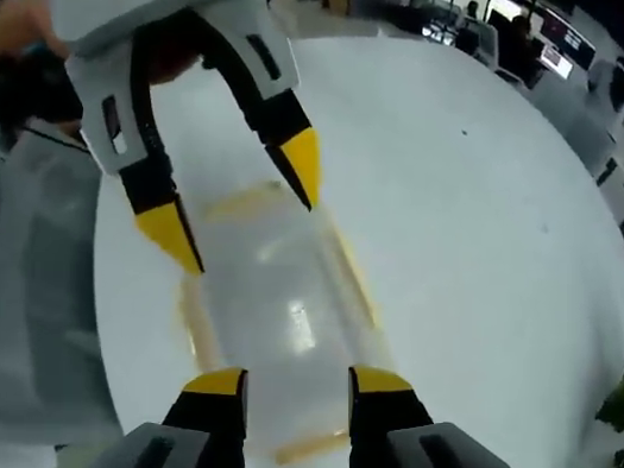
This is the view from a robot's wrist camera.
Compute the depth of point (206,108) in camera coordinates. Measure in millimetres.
364
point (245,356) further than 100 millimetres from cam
Yes
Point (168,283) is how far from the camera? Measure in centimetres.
21.8
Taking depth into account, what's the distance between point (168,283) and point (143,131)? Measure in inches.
7.0
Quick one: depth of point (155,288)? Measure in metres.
0.215
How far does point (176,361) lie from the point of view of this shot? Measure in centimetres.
18.2
